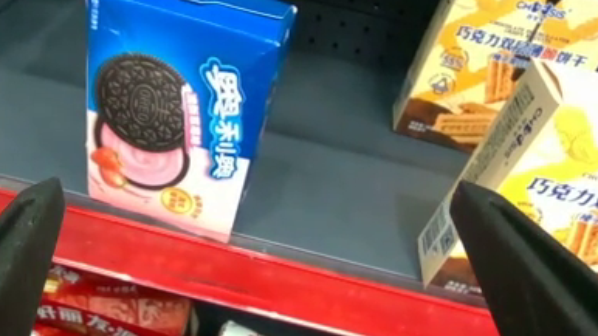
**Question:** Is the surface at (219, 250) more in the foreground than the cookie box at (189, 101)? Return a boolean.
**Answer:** false

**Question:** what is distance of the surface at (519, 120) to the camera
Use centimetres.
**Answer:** Approximately 28 centimetres.

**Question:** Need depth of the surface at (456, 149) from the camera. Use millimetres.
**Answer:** 487 millimetres.

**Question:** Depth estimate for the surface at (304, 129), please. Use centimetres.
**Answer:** Somewhere near 45 centimetres.

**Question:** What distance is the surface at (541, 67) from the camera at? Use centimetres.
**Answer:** About 28 centimetres from the camera.

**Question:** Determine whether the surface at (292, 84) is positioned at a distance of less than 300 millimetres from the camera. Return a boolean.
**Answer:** false

